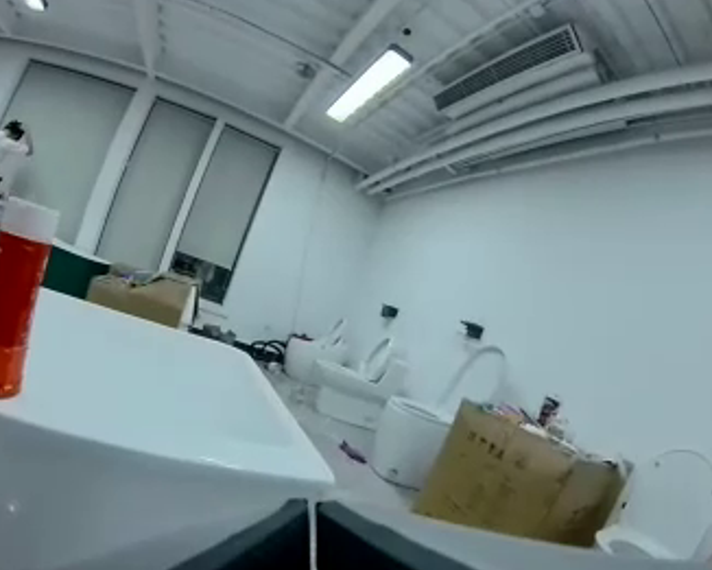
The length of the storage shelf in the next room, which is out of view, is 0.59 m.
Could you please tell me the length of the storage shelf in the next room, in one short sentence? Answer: The storage shelf in the next room is 0.59 m long.
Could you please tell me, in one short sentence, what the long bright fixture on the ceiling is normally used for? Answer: It is normally used to light the room.
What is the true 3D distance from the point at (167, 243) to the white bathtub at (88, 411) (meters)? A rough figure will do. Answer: 4.0
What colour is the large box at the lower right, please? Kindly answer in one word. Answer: Brown
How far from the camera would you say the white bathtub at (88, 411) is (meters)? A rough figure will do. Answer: 0.3
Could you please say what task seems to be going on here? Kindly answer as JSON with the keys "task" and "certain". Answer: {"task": "unclear; the gripper is near a white basin or tub, but it is not holding anything visible", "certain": false}
